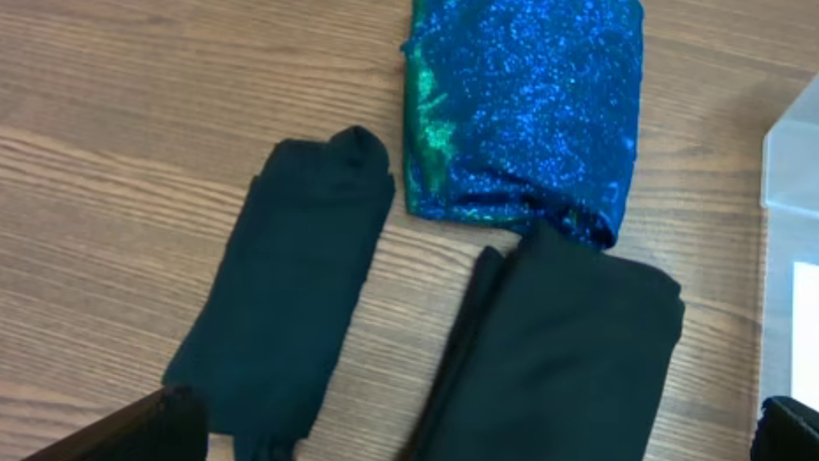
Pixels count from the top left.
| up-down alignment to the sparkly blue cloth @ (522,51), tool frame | Up 0.2 centimeters |
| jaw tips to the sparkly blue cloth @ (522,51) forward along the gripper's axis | 31.6 centimeters |
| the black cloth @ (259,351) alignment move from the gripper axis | Left 13.5 centimeters, down 15.8 centimeters |
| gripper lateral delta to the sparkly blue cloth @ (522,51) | Right 2.8 centimeters |
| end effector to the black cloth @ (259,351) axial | 20.7 centimeters |
